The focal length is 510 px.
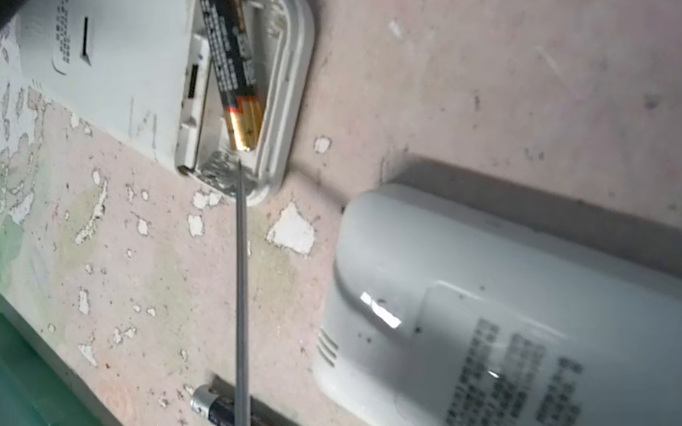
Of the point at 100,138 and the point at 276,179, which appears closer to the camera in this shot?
the point at 276,179

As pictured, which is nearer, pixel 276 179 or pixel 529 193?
pixel 529 193

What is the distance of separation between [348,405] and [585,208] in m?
0.066

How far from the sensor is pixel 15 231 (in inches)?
9.90

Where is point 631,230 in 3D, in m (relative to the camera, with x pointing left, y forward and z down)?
(-0.052, 0.108, 0.004)

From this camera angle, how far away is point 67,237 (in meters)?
0.223

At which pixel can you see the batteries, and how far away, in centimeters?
[229,55], 13.4 centimeters

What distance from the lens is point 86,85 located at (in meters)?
0.170

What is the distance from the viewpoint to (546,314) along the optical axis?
3.98 inches

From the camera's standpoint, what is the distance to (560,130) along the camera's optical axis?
0.370 feet

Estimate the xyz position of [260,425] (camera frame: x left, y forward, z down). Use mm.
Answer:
(26, 162, 66)

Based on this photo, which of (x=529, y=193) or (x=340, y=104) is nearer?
(x=529, y=193)

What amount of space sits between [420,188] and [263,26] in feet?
0.185

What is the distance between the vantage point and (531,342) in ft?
0.336

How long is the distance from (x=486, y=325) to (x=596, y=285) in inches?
0.75

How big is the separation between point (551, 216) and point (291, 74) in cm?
6.9

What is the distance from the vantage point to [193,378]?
0.602 feet

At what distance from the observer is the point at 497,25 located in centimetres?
11.7
